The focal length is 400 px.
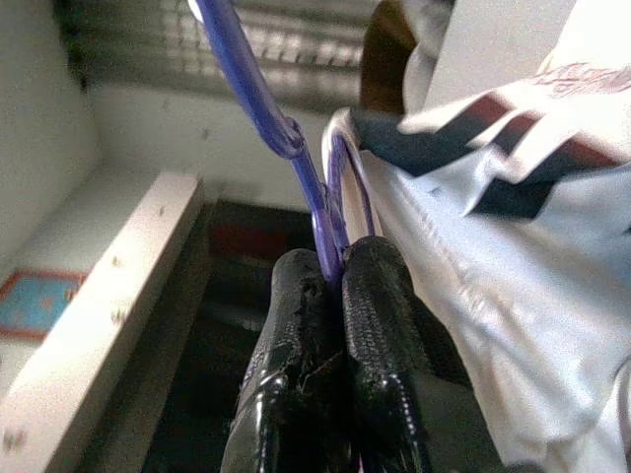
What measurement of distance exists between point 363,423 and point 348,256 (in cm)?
3.3

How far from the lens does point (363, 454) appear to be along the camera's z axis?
61mm

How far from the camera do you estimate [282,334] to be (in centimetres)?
6.5

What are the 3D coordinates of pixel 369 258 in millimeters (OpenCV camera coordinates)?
(10, 5, 78)

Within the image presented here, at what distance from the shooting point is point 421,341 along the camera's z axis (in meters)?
0.06

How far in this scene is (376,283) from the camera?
0.232 ft

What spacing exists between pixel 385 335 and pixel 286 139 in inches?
1.47

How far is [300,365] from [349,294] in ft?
0.06

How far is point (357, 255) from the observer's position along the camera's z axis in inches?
3.15

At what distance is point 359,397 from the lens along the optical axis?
60mm

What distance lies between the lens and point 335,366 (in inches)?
2.56

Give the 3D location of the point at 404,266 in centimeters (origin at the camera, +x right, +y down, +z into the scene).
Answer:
(1.8, 0.7, 8.0)

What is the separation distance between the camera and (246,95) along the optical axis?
0.06m

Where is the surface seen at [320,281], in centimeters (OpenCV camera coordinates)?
(0.1, 0.9, 7.8)

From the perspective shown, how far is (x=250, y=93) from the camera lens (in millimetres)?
62

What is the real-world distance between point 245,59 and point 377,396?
5.3 cm
